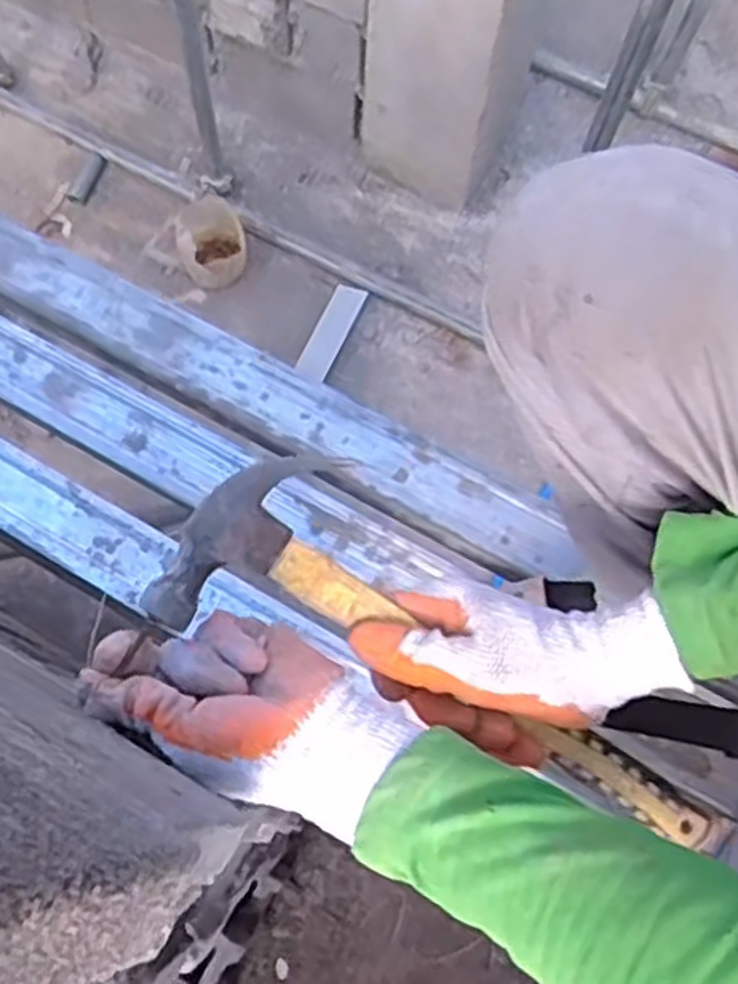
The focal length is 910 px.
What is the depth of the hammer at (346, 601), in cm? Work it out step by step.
Edge pixels: (148, 583), (730, 831)
True span parallel to the image plane ~ 34.0 cm
Span in pixels = sqrt((730 - 148)**2 + (831 - 583)**2) = 633 px
Depth = focal length * true span / span in pixels = 910 * 34.0 / 633 = 48.9 cm
